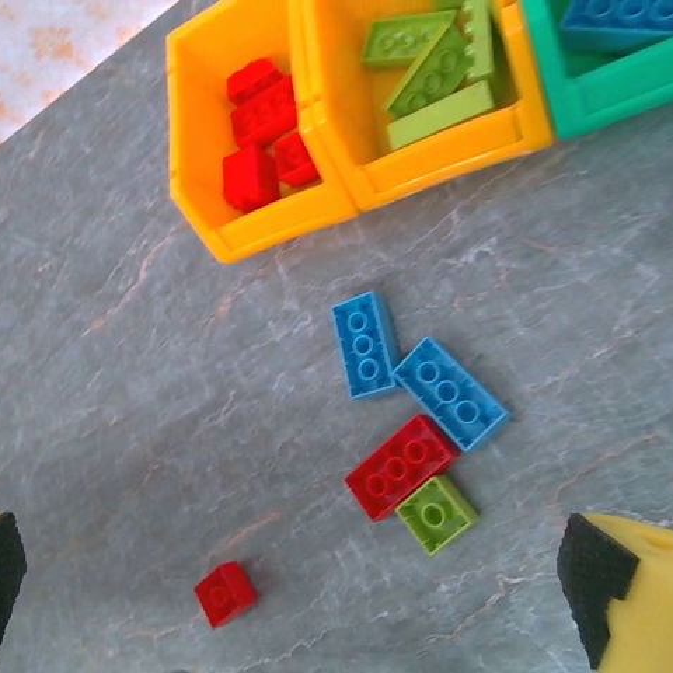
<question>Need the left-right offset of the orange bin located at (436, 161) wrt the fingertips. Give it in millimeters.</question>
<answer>right: 88 mm</answer>
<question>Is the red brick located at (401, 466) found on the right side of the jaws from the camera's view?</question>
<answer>yep</answer>
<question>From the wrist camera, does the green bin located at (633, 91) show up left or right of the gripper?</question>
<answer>right</answer>
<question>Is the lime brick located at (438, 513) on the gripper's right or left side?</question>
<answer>right</answer>
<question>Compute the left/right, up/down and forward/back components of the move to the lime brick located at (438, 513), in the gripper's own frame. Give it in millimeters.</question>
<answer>right: 86 mm, down: 160 mm and forward: 169 mm</answer>
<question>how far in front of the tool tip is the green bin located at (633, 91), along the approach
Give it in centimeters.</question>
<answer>22.8 cm</answer>
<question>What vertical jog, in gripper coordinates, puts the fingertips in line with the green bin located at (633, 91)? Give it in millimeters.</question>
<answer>up: 62 mm</answer>
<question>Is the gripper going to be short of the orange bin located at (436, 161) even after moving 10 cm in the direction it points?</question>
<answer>yep</answer>
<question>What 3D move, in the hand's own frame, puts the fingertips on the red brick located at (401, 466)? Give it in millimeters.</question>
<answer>right: 68 mm, down: 144 mm and forward: 192 mm</answer>
